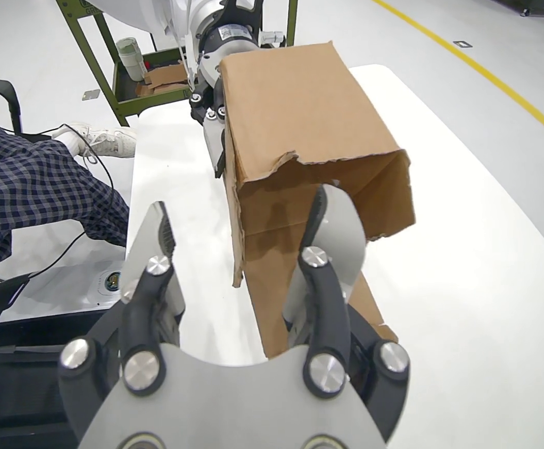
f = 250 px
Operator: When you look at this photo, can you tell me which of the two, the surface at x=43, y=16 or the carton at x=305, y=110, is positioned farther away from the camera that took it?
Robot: the surface at x=43, y=16
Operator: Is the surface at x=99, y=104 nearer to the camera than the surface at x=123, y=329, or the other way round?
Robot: the surface at x=123, y=329
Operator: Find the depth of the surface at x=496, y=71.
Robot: 162.6 cm
